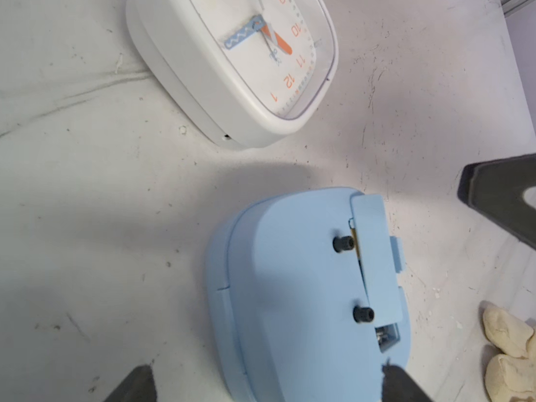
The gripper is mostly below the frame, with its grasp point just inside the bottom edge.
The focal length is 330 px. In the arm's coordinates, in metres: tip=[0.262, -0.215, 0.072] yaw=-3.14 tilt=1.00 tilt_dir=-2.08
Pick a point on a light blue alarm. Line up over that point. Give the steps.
Light blue alarm: pixel (306, 299)
Spot straight below the gripper: (193, 369)
Error right in the picture ≈ 0.027 m
Error up in the picture ≈ 0.024 m
Picture right, in the arm's axes = (cos(yaw), sin(yaw)) = (cos(-3.14), sin(-3.14)) = (-1.000, -0.002)
Picture up, in the arm's axes = (-sin(yaw), cos(yaw)) = (0.002, -1.000)
Move = error right * picture right + error up * picture up = 0.027 * (-1.000, -0.002) + 0.024 * (0.002, -1.000) = (-0.027, -0.024) m
Target = tip + move = (0.262, -0.215) + (-0.027, -0.024) = (0.235, -0.239) m
Length of the move = sqrt((-0.027)^2 + (-0.024)^2) = 0.036 m
Lined up before moving (within 0.02 m)? 0.036 >= 0.02, so no
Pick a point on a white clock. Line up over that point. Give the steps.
White clock: pixel (228, 21)
Spot straight below the gripper: (193, 369)
Error right in the picture ≈ -0.014 m, ignoring height (the point only appears right of the landing spot because of the viewpoint)
Error up in the picture ≈ 0.132 m
Picture right, in the arm's axes = (cos(yaw), sin(yaw)) = (cos(-3.14), sin(-3.14)) = (-1.000, -0.002)
Picture up, in the arm's axes = (-sin(yaw), cos(yaw)) = (0.002, -1.000)
Move = error right * picture right + error up * picture up = -0.014 * (-1.000, -0.002) + 0.132 * (0.002, -1.000) = (0.014, -0.132) m
Target = tip + move = (0.262, -0.215) + (0.014, -0.132) = (0.276, -0.347) m
Length of the move = sqrt(0.014^2 + (-0.132)^2) = 0.133 m
Lined up before moving (within 0.02 m)? 0.133 >= 0.02, so no
